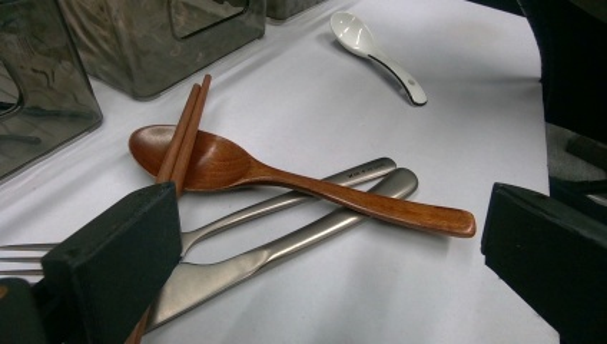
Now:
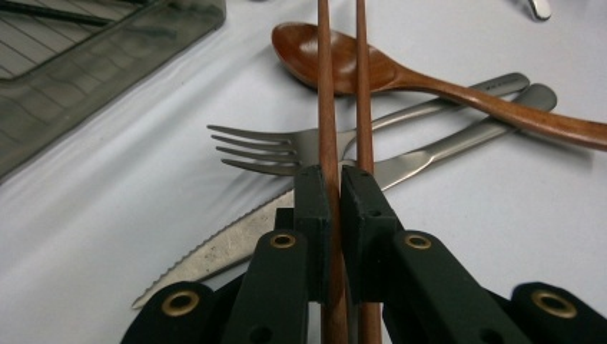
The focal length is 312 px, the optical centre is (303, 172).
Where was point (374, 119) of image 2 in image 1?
[224, 216]
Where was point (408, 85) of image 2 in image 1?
[260, 180]
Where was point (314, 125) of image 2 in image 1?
hidden
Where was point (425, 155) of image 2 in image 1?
[267, 253]
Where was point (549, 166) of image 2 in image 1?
[403, 253]
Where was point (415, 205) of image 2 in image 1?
[250, 308]
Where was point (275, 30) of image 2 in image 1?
[133, 134]
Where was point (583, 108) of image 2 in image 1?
[447, 188]
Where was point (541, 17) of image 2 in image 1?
[418, 103]
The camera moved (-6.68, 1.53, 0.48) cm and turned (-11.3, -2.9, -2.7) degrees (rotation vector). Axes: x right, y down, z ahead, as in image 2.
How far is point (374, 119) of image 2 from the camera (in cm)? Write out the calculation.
Match in image 1: (224, 216)
Lens distortion: small
With the camera's turn undone = (224, 216) rotated by (11.3, 2.9, 2.7) degrees = (241, 151)
Disparity in x = 241 - 374 = -133 px
Pixels from centre = 241 - 303 = -62 px
Depth = (focal length * move right - pixels from centre * move ahead) / disparity = (312 * (-6.68) - (-62) * 0.48) / (-133) = (-2084.16 - (-29.76)) / (-133) = -2054.4 / (-133) = 15.4 cm
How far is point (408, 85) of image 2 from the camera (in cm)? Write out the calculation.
Match in image 1: (260, 180)
Lens distortion: small
With the camera's turn undone = (260, 180) rotated by (11.3, 2.9, 2.7) degrees = (277, 116)
Disparity in x = 277 - 408 = -131 px
Pixels from centre = 277 - 303 = -26 px
Depth = (focal length * move right - pixels from centre * move ahead) / disparity = (312 * (-6.68) - (-26) * 0.48) / (-131) = (-2084.16 - (-12.48)) / (-131) = -2071.68 / (-131) = 15.8 cm
